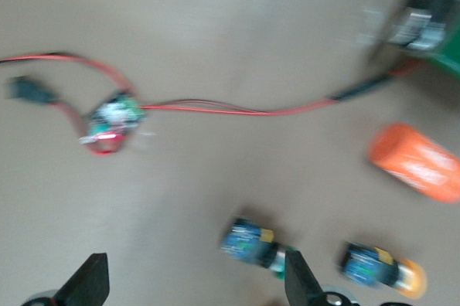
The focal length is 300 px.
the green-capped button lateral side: right
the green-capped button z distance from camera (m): 0.310
